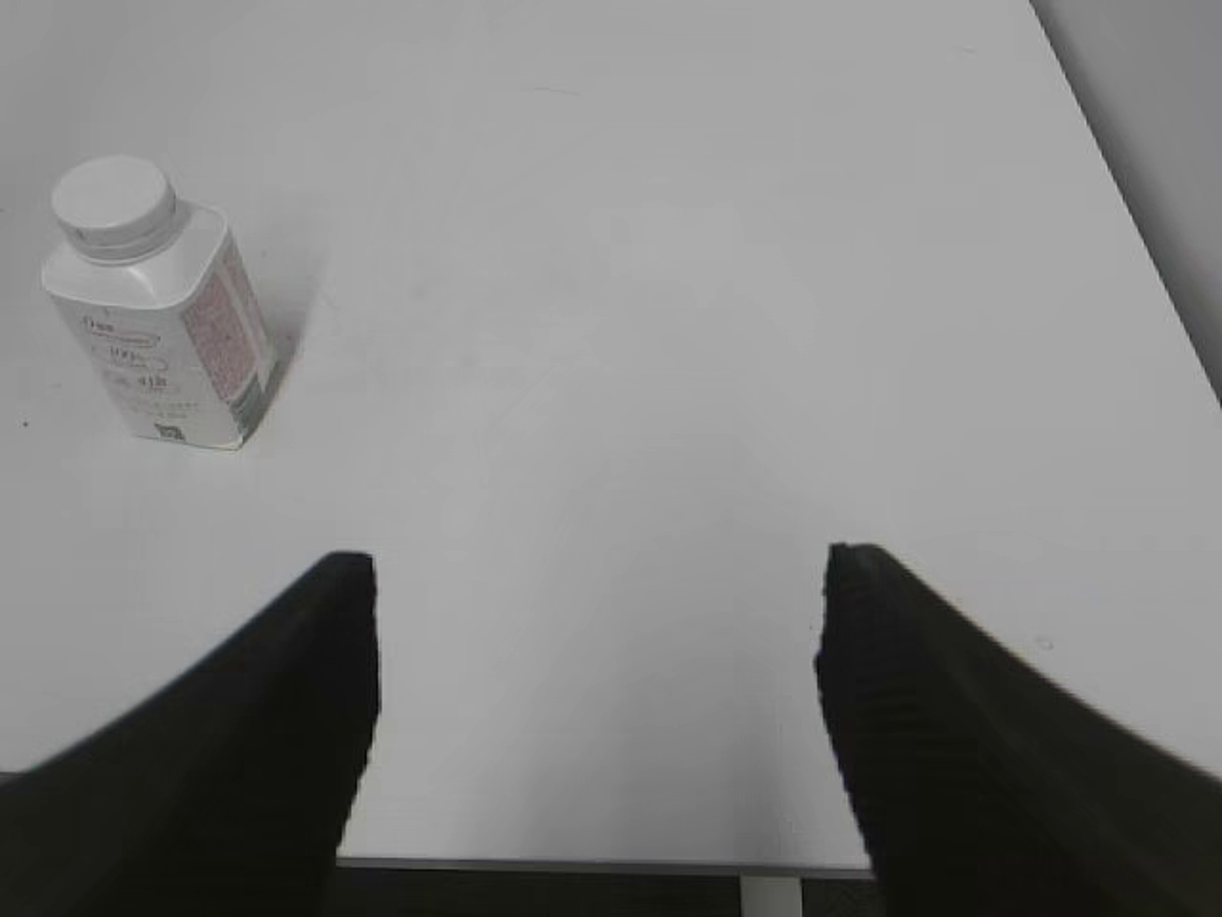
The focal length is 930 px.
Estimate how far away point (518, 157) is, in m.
0.537
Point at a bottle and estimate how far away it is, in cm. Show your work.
Location: (168, 344)
Edge pixels: (78, 165), (249, 437)
Span in pixels = sqrt((249 - 78)^2 + (437 - 165)^2) = 321 px
Actual span: about 12.7 cm
Depth = focal length * actual span / span in pixels = 930 * 12.7 / 321 = 36.8 cm
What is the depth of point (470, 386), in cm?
44.2
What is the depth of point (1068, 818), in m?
0.065
